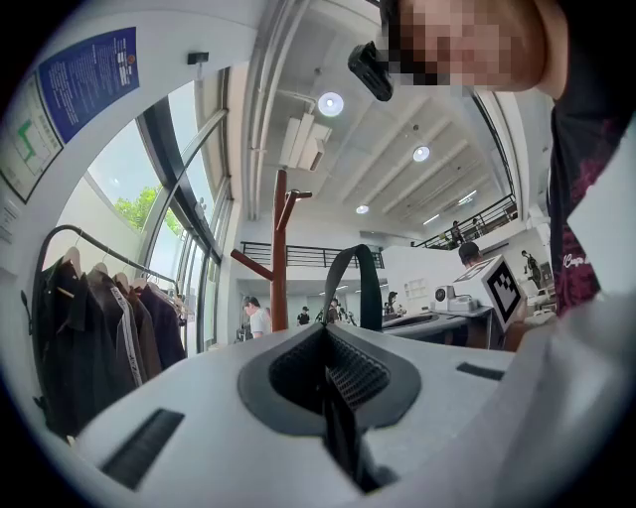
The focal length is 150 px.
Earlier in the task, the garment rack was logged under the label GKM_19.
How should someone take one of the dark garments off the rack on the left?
Lift it by its hanger
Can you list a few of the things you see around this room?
Clothes rack, windows, wooden stand, ceiling lights, railing
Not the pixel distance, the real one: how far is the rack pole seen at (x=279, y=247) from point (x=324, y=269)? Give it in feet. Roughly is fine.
17 ft
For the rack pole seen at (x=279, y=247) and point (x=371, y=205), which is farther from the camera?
point (x=371, y=205)
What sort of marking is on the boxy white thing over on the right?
It has a black and white pattern of squares, like a printed marker code.
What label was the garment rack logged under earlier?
The garment rack was logged under the label GKM_19.
